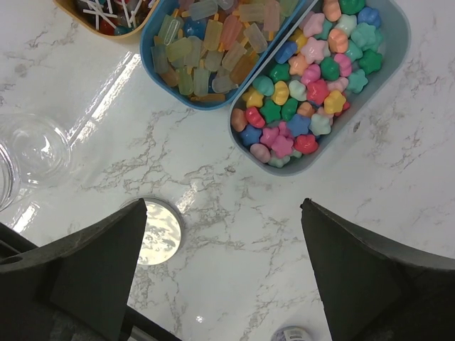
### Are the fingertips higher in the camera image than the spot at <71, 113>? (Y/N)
N

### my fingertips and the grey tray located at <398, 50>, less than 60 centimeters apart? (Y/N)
Y

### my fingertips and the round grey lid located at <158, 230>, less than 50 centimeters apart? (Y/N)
Y

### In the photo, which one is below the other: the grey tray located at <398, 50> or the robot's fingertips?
the robot's fingertips

